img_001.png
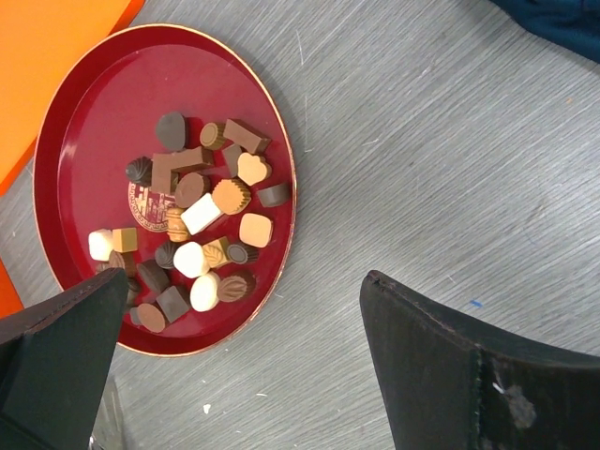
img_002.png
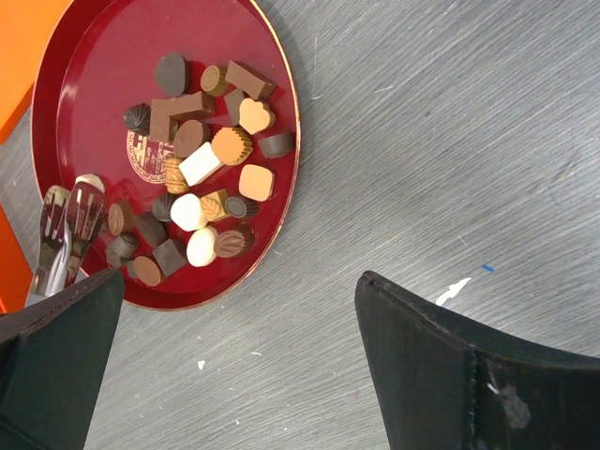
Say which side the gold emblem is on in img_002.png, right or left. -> left
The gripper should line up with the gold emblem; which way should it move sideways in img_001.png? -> left
